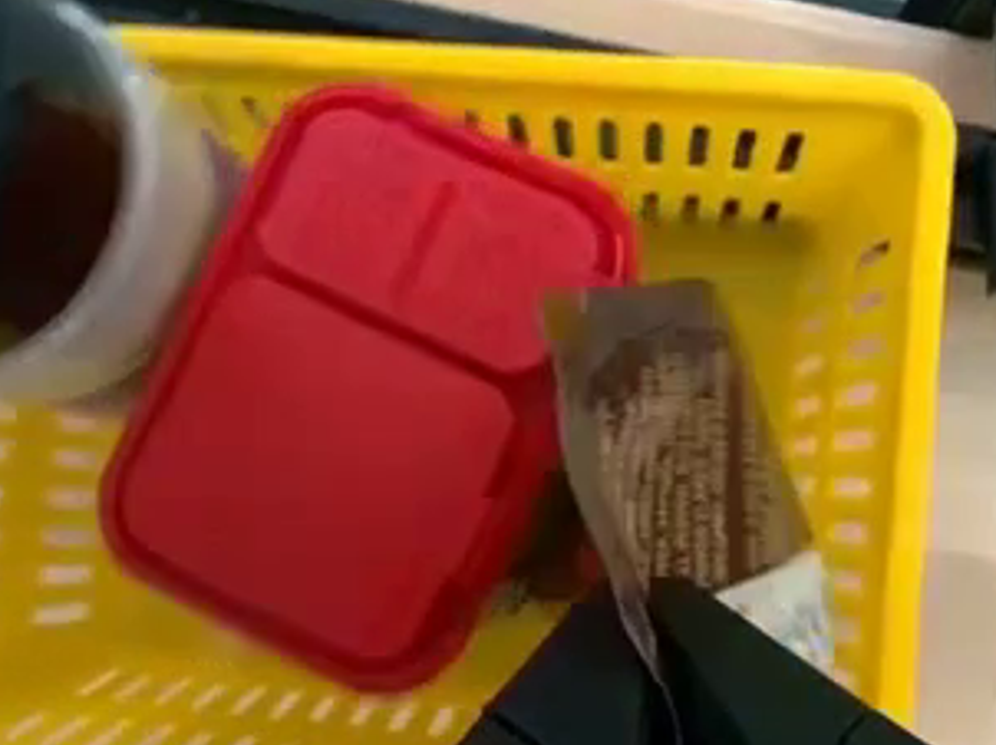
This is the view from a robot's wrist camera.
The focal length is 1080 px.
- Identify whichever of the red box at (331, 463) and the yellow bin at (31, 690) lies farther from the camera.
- the yellow bin
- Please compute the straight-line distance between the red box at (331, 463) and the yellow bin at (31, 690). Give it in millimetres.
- about 94 millimetres
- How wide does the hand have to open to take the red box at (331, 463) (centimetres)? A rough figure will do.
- about 5 centimetres
